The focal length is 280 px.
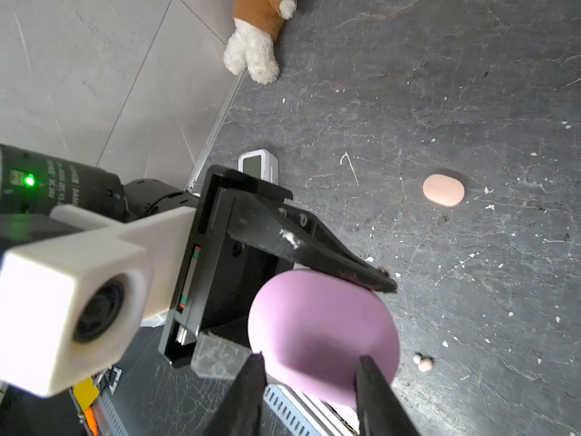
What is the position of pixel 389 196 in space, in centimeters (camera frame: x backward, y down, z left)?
(-47.1, -3.5, -17.4)

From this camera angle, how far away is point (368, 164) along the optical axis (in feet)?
1.639

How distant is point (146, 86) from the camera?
635 millimetres

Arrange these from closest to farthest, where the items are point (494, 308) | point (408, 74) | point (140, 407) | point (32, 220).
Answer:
point (32, 220)
point (494, 308)
point (408, 74)
point (140, 407)

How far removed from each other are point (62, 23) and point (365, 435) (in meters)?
0.694

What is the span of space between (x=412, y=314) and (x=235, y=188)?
39.0cm

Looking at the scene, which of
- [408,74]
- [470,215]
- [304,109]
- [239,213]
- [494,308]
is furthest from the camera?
[304,109]

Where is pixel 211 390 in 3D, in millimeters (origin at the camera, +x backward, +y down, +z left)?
(-607, 339, 164)

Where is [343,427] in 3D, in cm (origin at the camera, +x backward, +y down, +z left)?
(-45.8, 32.3, -9.0)

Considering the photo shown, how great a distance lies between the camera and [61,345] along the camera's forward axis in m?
0.073

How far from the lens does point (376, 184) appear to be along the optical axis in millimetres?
486

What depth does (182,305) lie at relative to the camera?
0.144 m

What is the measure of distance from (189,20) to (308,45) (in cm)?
27.2

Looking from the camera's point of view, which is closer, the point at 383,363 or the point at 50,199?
the point at 383,363

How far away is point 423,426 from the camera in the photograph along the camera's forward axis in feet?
1.317

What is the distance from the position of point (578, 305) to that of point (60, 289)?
505mm

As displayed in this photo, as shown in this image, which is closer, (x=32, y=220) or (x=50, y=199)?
(x=32, y=220)

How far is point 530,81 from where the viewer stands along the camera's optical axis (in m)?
0.385

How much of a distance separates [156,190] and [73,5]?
51.2 cm

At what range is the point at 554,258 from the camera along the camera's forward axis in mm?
347

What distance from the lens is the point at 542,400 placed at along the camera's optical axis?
0.338 meters

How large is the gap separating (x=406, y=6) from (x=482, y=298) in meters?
0.502

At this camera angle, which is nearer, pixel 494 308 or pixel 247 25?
pixel 494 308
